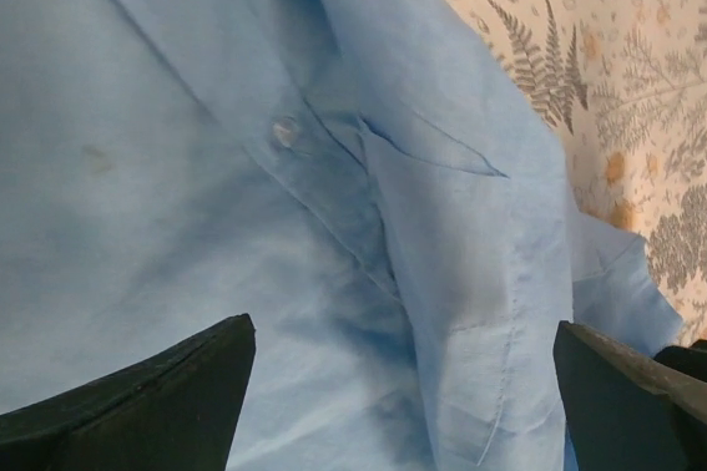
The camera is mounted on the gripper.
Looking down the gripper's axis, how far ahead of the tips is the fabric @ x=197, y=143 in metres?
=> 0.082 metres.
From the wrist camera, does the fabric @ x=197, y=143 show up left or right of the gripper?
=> Left.
